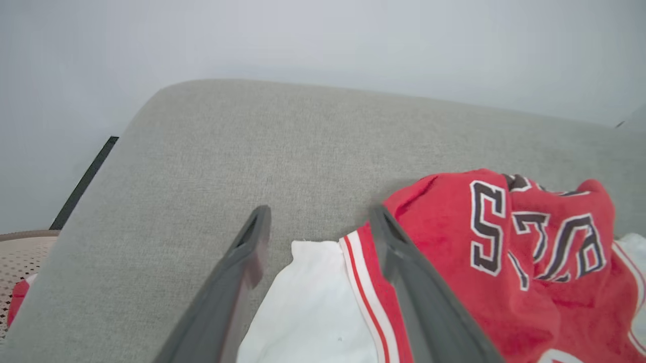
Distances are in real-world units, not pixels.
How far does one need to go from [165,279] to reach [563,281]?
0.34 meters

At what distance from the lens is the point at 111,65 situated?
46.9cm

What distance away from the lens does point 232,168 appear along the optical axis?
0.28 m

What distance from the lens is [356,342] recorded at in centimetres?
19.1

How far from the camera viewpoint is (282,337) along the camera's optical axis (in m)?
0.19

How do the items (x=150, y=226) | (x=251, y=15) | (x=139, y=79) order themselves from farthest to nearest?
(x=139, y=79)
(x=251, y=15)
(x=150, y=226)

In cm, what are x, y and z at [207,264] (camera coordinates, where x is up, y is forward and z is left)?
(-8.1, 21.9, 10.1)

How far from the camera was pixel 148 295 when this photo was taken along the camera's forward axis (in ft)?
0.67

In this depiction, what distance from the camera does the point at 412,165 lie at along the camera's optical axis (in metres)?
0.28

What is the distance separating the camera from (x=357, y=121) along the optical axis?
325mm

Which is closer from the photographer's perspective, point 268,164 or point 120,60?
point 268,164

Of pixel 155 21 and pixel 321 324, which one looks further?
pixel 155 21

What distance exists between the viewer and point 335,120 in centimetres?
32.6

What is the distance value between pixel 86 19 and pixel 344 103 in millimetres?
468

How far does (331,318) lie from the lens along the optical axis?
7.79 inches

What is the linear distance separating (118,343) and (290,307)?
0.446 feet

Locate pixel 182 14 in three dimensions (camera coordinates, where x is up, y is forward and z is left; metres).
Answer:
(0.262, 0.398, 0.228)

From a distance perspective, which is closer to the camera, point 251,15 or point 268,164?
point 268,164

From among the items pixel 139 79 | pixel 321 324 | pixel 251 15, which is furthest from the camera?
pixel 139 79

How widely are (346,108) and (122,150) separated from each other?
0.29 m

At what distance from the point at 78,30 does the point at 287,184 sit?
0.49m

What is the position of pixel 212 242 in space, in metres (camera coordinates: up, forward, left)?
(-0.065, 0.232, 0.103)

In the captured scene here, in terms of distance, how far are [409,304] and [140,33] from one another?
0.57 metres
